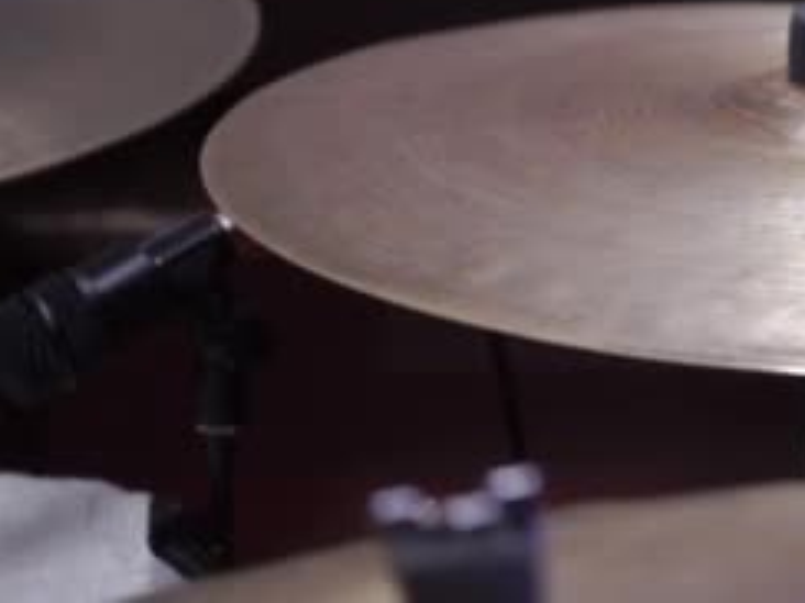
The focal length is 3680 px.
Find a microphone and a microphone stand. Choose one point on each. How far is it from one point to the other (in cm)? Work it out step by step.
Microphone: pixel (97, 308), depth ≈ 141.5 cm
Microphone stand: pixel (216, 430), depth ≈ 147.2 cm
Difference across the image ≈ 6.3 cm
Depth difference = 147.2 − 141.5 = 5.7 cm
Straight-line distance = √(difference across the image² + depth difference²) = √(6.3² + 5.7²) = 8.5 cm
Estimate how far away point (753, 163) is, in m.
1.470
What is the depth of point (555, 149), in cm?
148.3
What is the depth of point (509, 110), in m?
1.528
